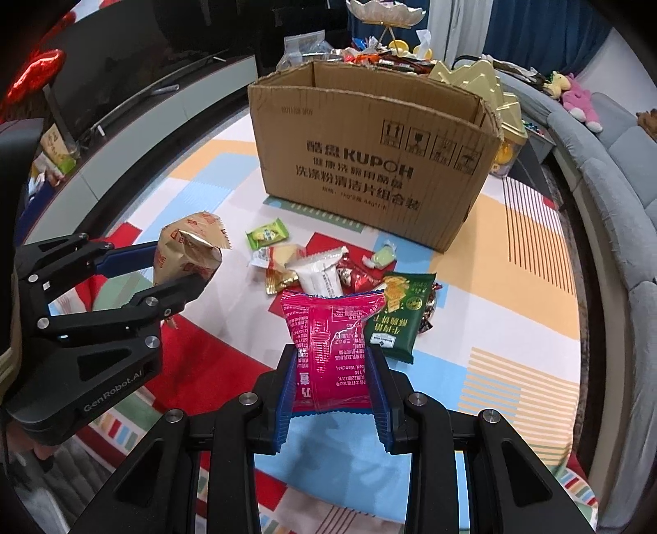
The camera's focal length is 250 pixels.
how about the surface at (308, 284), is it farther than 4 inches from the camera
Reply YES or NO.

YES

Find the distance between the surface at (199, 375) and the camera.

8 inches

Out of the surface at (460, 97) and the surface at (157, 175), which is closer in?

the surface at (460, 97)

